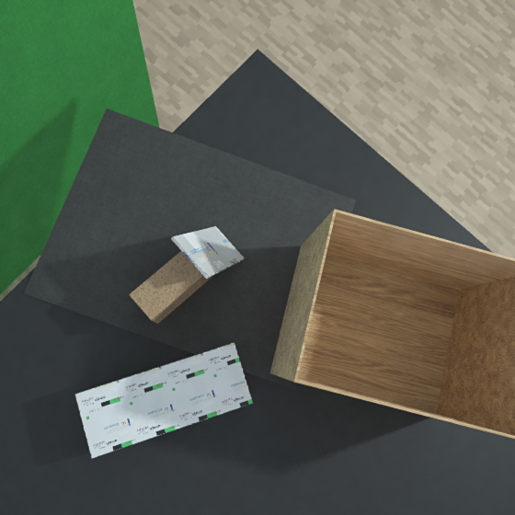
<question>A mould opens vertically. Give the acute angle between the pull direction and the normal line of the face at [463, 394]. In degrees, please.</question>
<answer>90 degrees</answer>
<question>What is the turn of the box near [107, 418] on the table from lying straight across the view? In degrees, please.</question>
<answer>18 degrees</answer>
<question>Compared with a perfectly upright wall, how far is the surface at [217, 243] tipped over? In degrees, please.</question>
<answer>27 degrees</answer>
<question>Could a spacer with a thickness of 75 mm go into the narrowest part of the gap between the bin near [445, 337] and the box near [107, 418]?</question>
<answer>no</answer>
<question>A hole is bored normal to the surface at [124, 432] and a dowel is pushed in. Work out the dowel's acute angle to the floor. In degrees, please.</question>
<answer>90 degrees</answer>
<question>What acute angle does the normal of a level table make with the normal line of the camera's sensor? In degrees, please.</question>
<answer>12 degrees</answer>
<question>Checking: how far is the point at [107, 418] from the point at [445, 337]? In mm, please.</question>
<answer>507 mm</answer>
